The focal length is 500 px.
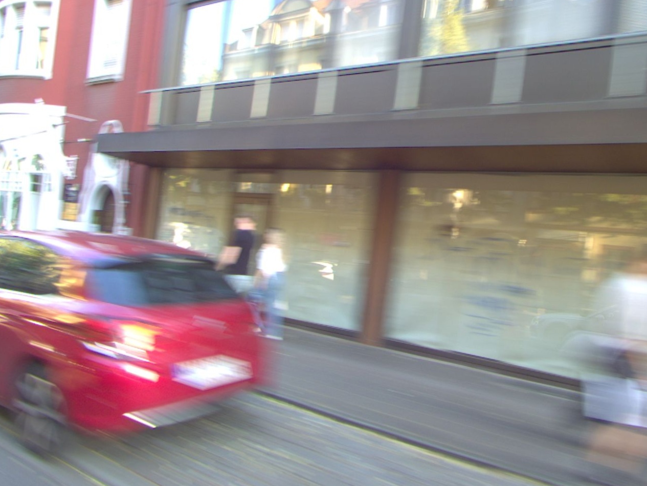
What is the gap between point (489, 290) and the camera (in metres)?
7.01

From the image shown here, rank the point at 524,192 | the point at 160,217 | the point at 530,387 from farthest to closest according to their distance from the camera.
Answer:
1. the point at 160,217
2. the point at 524,192
3. the point at 530,387

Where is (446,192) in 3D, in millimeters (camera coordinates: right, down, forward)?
(1878, -733, 7558)

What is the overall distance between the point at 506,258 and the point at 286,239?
3.40m

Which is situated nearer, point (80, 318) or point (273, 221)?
point (80, 318)

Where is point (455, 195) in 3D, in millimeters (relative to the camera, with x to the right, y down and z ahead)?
(1988, -687, 7433)

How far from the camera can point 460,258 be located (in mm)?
7315

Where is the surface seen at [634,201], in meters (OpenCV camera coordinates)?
(3.87, -0.51, 5.96)

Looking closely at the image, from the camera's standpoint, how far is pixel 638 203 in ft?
19.5

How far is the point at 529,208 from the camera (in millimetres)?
6740

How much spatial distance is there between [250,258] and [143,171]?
18.4 ft

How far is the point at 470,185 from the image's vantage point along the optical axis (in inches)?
287

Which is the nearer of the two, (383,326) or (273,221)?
(383,326)

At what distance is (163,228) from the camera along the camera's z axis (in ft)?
38.0

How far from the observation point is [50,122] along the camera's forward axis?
1440cm

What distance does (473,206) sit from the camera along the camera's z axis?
7.25 m

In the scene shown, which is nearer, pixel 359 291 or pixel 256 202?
pixel 359 291

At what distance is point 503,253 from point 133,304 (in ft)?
16.6

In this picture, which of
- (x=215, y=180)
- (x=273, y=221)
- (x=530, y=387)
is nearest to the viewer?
(x=530, y=387)

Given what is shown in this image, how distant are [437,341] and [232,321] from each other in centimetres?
423

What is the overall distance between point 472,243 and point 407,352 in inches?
74.5

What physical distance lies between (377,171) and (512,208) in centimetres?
232

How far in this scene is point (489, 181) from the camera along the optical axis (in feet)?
23.4
